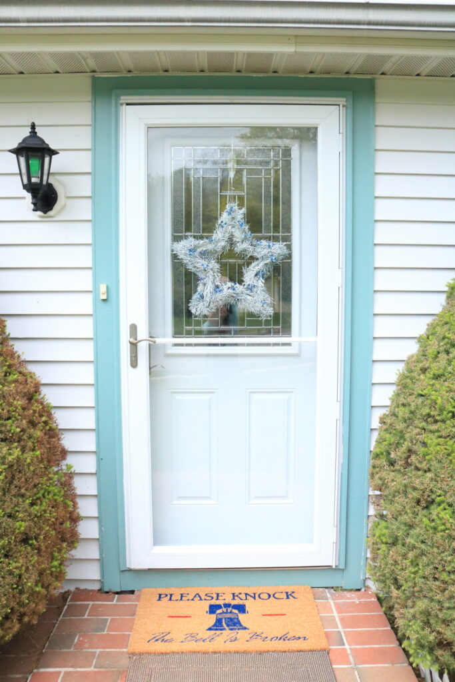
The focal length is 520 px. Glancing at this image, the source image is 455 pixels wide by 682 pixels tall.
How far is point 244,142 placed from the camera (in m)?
2.48

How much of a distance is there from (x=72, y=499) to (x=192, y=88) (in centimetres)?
197

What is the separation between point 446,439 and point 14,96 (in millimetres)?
2391

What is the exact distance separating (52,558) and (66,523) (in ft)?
0.51

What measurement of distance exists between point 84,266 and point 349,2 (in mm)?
1555

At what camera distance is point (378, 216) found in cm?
247

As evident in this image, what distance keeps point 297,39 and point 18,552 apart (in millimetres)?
2290

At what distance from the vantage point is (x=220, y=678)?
2016 millimetres

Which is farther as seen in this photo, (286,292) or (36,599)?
(286,292)

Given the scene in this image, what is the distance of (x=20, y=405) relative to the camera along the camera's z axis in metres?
2.05

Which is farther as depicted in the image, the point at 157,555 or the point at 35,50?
the point at 157,555

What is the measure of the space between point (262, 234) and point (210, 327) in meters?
0.51

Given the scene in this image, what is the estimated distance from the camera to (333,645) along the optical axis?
221 cm

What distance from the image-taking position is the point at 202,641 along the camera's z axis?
86.4 inches

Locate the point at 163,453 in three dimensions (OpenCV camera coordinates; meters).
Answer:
(-0.32, 0.57, 2.60)

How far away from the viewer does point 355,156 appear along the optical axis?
2438mm

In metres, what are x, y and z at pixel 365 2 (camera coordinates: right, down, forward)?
(0.53, -1.29, 1.98)

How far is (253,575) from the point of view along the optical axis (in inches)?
102

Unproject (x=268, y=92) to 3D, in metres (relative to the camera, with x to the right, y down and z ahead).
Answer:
(0.19, -1.14, 2.39)

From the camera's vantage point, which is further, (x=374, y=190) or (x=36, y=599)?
(x=374, y=190)

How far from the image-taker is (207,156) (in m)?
2.48
